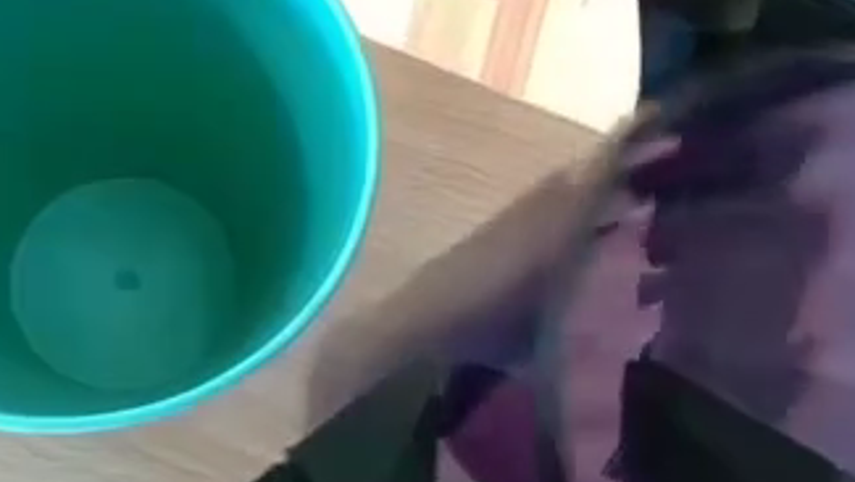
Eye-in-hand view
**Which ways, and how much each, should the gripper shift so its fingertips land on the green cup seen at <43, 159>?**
10.5cm left, 0.8cm up, 9.3cm forward

